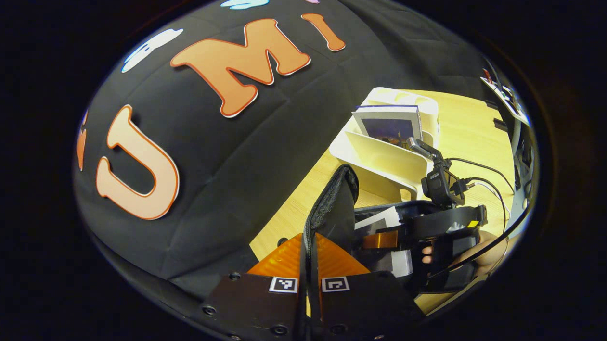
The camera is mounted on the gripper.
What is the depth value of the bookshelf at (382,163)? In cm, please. 41.9 cm.
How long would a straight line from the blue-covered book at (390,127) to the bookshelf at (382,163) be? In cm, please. 14.4 cm.
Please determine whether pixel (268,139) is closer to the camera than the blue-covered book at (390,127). No.
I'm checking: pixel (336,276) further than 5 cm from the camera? Yes.
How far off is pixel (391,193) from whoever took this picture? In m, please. 0.360 m.
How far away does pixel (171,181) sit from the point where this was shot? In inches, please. 11.4 in.
